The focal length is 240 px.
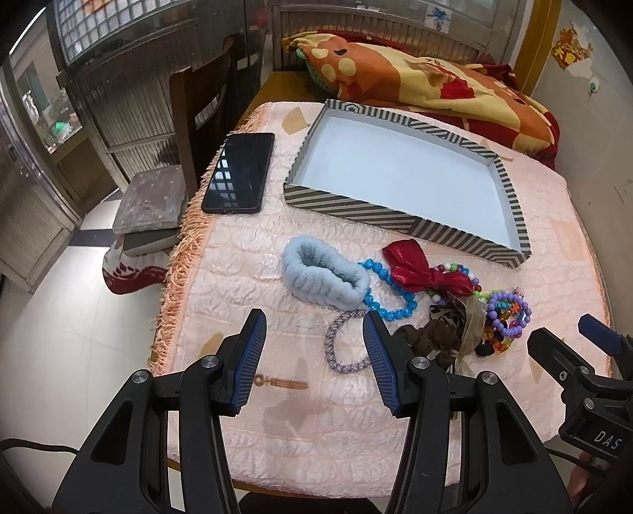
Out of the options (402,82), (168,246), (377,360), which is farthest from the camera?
(168,246)

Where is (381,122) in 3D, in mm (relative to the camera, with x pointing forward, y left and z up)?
(361, -116, 233)

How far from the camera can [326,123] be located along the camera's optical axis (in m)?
0.36

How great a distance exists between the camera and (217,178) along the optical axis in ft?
0.95

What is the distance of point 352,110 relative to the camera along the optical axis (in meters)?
0.35

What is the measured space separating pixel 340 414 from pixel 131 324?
1.21 meters

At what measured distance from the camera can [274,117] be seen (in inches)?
14.24

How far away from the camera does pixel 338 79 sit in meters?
0.34

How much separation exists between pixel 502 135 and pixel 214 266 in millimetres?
594

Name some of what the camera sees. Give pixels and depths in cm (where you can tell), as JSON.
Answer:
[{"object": "red bow", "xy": [423, 271], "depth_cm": 22.7}, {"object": "grey braided bracelet", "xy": [342, 344]}, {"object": "black phone", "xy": [239, 172], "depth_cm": 29.7}, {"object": "blue bead bracelet", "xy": [390, 301]}, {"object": "striped tray", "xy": [348, 206], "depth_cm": 25.2}, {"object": "wooden chair", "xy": [198, 111], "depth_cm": 35.0}]

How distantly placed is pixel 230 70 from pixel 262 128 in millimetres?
407

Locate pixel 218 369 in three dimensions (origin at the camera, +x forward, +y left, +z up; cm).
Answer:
(7.4, 3.3, -3.9)

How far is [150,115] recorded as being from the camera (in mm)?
643

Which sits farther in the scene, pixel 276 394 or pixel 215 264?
pixel 215 264

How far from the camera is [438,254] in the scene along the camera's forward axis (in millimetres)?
257

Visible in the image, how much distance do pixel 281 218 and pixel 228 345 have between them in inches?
7.87

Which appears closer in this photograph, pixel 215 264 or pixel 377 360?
pixel 377 360

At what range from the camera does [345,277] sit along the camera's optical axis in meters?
0.20
